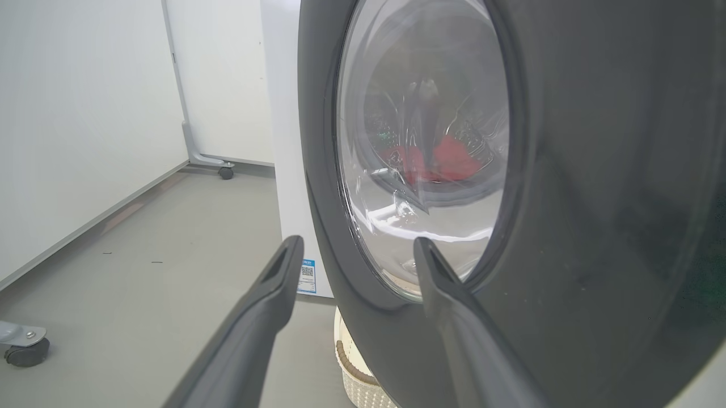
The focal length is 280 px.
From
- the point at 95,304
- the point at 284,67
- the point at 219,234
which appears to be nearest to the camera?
the point at 284,67

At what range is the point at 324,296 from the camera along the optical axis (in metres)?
0.660

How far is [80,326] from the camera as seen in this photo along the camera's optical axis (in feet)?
1.814

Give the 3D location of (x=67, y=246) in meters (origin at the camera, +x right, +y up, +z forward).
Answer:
(-0.863, -0.072, 0.761)

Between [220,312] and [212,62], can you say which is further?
[212,62]

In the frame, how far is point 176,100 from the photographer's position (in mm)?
1054

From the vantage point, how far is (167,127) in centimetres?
102.9

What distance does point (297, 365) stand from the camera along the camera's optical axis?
0.540 meters

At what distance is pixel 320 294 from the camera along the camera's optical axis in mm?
648

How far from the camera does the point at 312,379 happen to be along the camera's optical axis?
51.8 cm

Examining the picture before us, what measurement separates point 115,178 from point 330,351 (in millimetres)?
845

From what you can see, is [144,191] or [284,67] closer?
[284,67]

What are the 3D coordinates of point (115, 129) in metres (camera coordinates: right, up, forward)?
(-0.747, 0.279, 0.794)

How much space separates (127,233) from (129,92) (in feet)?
1.463

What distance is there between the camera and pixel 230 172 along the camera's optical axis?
1212 mm

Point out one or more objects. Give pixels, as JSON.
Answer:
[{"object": "blue label", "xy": [308, 275]}]

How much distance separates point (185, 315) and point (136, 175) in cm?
59.7

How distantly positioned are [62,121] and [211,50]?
1.746 feet
